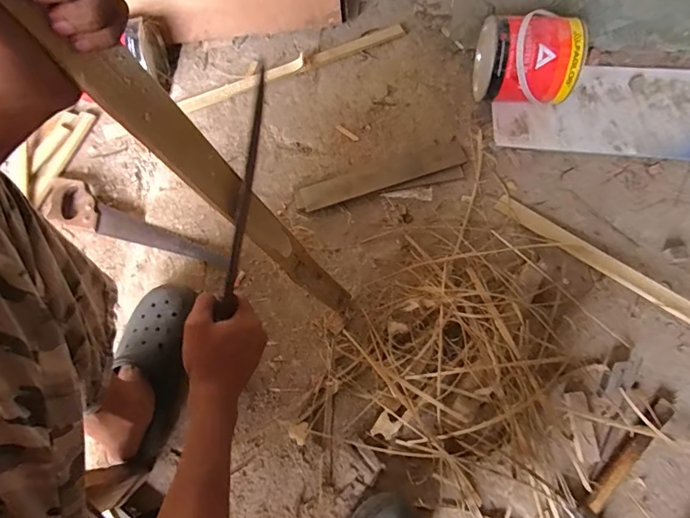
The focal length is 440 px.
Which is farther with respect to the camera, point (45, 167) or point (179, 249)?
point (45, 167)

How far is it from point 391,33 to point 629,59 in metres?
0.520

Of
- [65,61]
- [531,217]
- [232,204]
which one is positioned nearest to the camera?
[65,61]

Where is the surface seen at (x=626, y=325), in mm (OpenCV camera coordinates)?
(487, 114, 755)

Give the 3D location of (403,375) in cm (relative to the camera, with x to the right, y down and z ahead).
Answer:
(9.1, 18.0, 67.8)

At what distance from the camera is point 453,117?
909 millimetres

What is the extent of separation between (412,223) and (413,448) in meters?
0.395

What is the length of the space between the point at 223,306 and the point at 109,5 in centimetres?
27.7

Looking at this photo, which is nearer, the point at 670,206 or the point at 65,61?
the point at 65,61

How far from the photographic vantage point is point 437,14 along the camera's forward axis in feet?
3.298

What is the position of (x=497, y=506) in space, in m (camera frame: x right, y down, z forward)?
(0.231, 0.375, 0.661)

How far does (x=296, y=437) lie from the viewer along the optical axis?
695 mm

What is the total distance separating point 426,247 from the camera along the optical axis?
2.653ft

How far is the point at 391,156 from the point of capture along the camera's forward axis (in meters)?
0.875

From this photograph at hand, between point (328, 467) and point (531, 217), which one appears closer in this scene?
point (328, 467)

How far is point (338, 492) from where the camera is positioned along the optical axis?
2.194ft

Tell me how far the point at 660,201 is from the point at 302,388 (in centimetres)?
76.4

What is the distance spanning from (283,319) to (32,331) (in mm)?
442

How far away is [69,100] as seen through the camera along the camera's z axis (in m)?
0.279

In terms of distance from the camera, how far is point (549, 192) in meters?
0.848

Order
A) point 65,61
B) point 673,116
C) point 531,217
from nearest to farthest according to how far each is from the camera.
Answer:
point 65,61 → point 531,217 → point 673,116

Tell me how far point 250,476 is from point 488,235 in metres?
0.570

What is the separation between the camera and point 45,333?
14.61 inches
